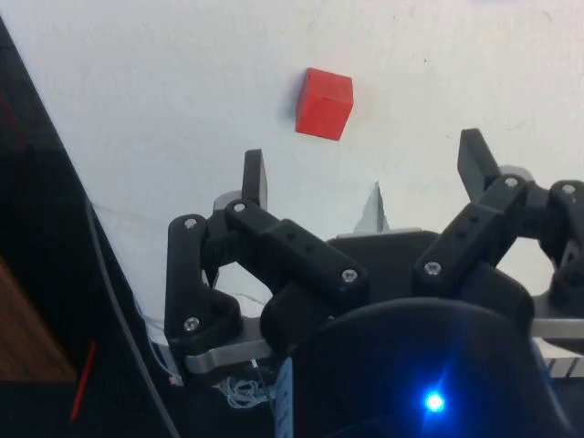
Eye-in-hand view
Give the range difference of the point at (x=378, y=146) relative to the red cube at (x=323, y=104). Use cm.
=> 10.0
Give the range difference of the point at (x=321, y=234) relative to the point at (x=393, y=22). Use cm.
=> 21.9
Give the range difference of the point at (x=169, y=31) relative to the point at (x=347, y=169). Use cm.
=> -12.2
